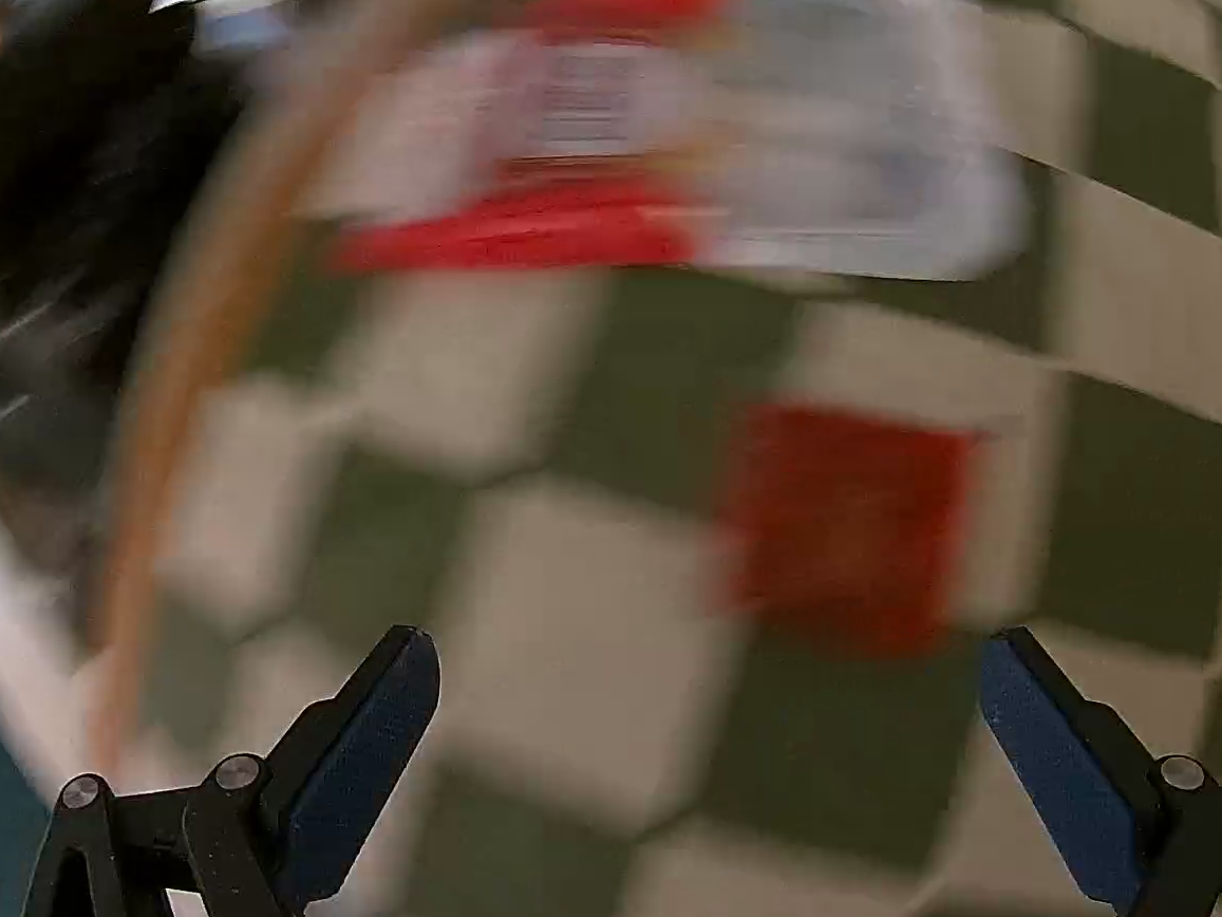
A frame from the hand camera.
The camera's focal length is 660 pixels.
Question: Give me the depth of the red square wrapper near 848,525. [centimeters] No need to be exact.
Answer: 19

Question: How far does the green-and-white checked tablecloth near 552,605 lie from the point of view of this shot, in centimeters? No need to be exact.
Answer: 19

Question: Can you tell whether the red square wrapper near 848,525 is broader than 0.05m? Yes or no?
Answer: Yes

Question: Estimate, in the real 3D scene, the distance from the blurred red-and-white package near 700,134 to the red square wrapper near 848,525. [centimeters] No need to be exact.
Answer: 15

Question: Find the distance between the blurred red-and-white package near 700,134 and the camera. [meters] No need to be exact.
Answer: 0.22

